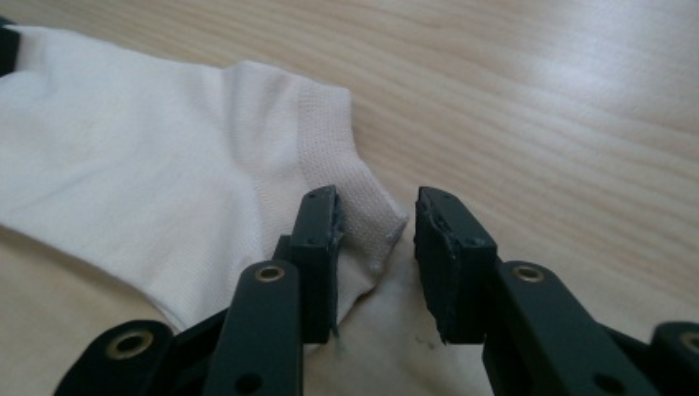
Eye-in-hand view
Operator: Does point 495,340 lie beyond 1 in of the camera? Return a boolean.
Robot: True
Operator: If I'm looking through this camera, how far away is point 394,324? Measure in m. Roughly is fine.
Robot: 0.10 m from the camera.
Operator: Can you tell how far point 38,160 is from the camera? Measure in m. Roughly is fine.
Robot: Point 38,160 sits about 0.11 m away.
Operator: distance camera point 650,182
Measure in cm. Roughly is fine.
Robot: Somewhere near 12 cm.
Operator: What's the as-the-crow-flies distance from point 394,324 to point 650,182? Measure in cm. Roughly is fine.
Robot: They're about 10 cm apart.
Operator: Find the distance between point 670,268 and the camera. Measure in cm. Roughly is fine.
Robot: Approximately 11 cm.
